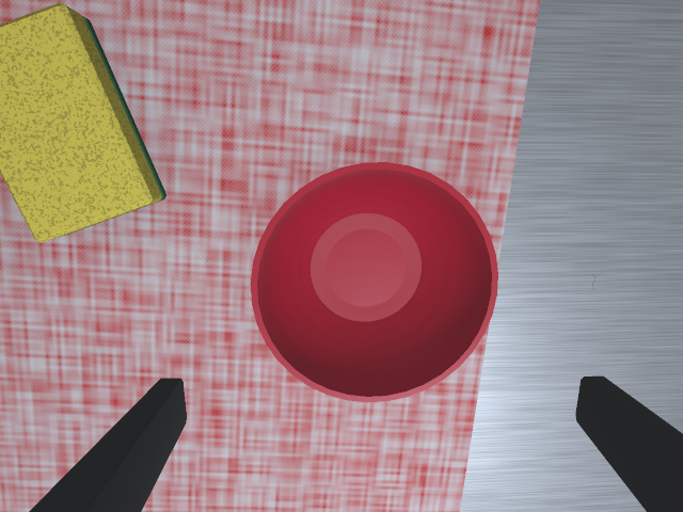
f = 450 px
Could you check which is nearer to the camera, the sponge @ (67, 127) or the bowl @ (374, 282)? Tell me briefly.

The sponge is the nearer one.

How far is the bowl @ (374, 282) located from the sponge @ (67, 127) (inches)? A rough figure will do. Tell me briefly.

The distance is about 6in.

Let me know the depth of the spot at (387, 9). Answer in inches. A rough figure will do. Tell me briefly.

9in from the camera.

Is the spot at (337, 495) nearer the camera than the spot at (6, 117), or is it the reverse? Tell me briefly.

Going with the spot at (6, 117).

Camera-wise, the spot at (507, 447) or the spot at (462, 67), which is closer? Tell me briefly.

Looks like the spot at (462, 67).

